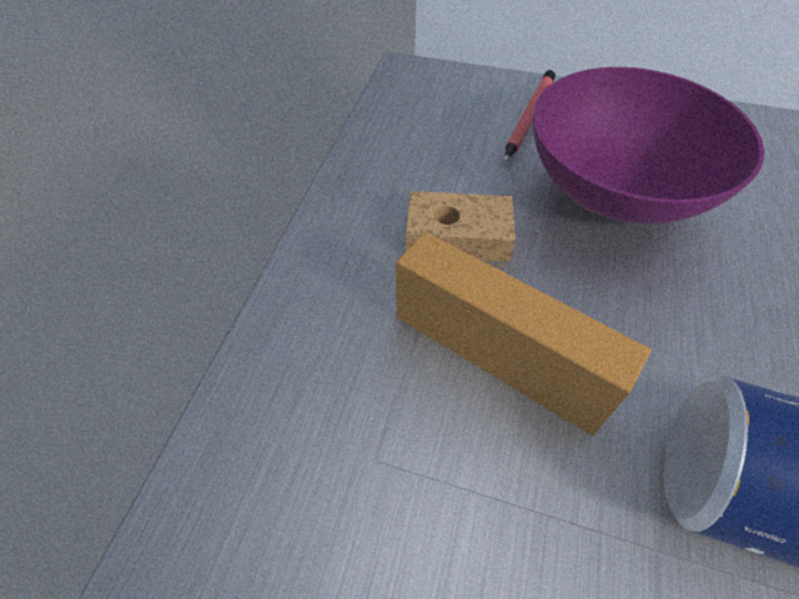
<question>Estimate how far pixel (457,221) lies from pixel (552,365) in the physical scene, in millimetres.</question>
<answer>about 132 millimeters</answer>
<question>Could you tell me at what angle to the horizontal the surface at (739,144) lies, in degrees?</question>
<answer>about 72°</answer>
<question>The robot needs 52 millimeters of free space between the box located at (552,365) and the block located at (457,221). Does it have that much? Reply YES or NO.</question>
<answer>NO</answer>
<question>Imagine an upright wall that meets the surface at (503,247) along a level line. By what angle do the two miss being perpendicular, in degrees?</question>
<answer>about 90°</answer>
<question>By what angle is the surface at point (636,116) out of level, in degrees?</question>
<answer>about 52°</answer>
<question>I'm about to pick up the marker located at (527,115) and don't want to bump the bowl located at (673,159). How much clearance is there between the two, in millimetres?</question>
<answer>about 25 millimeters</answer>
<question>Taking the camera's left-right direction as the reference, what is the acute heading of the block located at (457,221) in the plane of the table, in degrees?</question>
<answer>about 4°</answer>
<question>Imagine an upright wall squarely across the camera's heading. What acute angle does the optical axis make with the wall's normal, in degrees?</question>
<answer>about 54°</answer>
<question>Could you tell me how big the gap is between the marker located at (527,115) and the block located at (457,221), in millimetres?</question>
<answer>about 60 millimeters</answer>
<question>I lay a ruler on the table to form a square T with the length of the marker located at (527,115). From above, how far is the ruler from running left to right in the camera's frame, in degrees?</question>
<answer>about 25°</answer>
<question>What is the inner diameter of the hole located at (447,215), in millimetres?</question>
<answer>about 18 millimeters</answer>
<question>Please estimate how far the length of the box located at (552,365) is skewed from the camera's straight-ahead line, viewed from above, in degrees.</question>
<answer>about 54°</answer>
